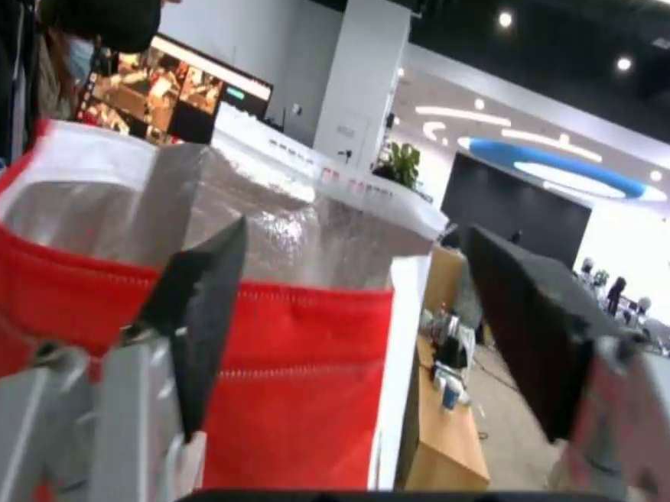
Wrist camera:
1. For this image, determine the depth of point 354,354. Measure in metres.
roughly 0.16 m
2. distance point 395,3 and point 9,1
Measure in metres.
roughly 5.07 m
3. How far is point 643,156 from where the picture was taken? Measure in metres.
roughly 4.95 m
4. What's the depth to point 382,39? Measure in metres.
roughly 5.07 m
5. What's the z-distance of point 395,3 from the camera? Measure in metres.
roughly 5.00 m
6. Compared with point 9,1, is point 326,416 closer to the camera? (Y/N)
Y
